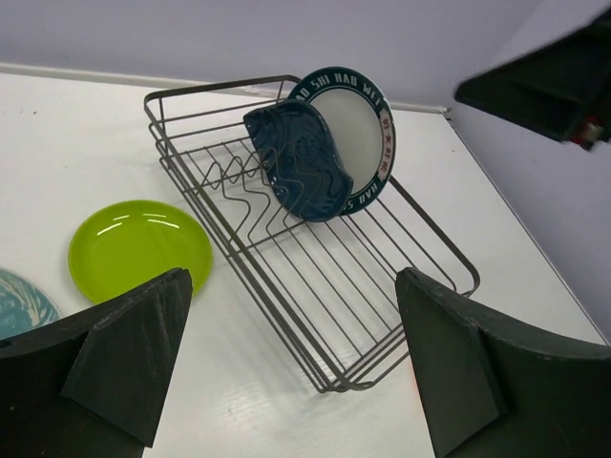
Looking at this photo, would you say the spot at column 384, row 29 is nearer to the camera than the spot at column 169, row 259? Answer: no
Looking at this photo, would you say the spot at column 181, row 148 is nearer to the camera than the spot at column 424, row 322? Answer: no
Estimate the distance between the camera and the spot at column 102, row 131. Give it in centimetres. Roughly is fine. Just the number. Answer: 51
